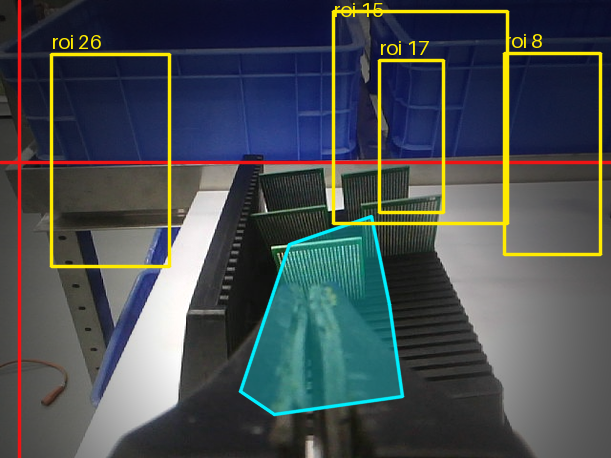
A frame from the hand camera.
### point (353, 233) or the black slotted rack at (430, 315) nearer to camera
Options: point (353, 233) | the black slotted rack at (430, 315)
the black slotted rack at (430, 315)

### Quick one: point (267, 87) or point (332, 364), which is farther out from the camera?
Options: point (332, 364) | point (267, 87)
point (267, 87)

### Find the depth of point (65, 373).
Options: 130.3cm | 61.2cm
130.3cm

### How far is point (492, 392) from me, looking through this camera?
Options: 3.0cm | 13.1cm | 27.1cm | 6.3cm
27.1cm

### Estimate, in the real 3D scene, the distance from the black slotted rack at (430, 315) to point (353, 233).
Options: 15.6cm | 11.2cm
11.2cm

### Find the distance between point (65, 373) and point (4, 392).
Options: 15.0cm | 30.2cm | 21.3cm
15.0cm

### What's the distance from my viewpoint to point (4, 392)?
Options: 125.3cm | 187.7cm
125.3cm

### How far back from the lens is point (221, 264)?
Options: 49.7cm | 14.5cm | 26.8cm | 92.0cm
26.8cm

